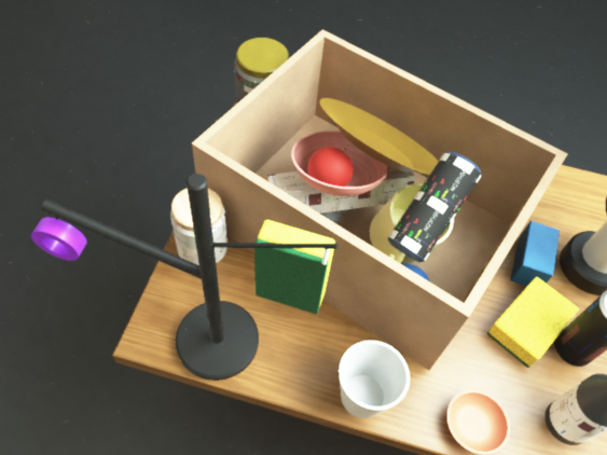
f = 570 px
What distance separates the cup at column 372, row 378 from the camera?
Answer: The camera sees the cup at column 372, row 378 at a depth of 75.4 cm.
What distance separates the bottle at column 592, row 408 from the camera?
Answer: The camera sees the bottle at column 592, row 408 at a depth of 64.9 cm.
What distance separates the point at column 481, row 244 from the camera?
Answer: The camera sees the point at column 481, row 244 at a depth of 88.6 cm.
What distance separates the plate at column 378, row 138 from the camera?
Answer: The camera sees the plate at column 378, row 138 at a depth of 83.2 cm.
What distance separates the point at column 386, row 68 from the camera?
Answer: The camera sees the point at column 386, row 68 at a depth of 84.6 cm.
